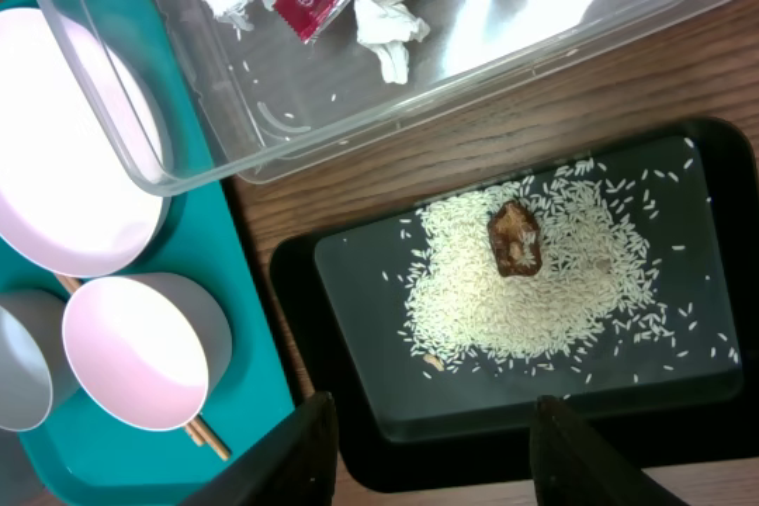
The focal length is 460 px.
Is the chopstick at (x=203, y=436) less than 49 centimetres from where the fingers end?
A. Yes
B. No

A

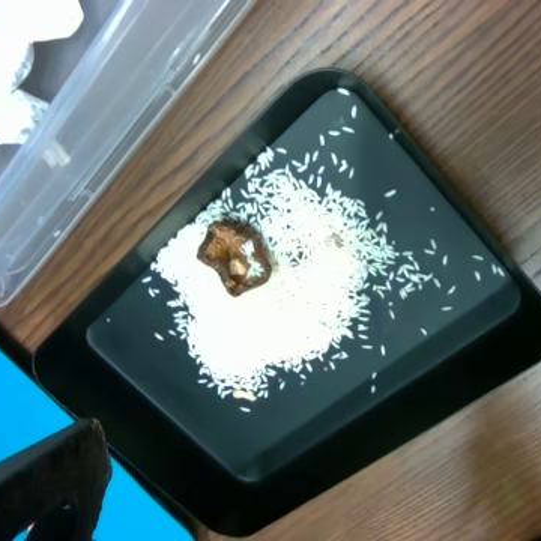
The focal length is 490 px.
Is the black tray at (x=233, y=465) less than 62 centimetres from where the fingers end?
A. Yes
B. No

A

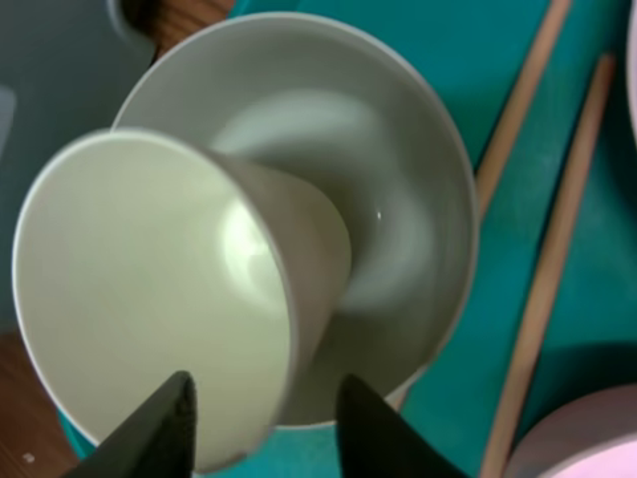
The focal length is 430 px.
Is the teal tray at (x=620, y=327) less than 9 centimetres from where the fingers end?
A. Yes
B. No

B

